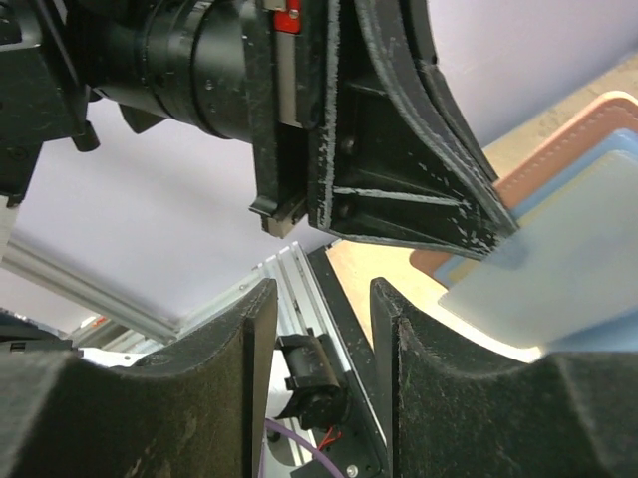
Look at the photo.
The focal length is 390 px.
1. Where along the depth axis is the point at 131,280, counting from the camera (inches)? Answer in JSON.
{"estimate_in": 25.3}
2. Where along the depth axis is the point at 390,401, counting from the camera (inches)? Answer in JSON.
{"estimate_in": 3.8}
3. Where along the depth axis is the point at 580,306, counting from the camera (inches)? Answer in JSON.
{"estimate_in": 6.1}
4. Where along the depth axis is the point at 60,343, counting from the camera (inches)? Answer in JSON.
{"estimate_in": 12.6}
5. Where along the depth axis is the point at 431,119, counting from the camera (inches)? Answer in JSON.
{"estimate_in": 5.1}
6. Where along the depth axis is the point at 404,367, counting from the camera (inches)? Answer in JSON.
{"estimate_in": 3.2}
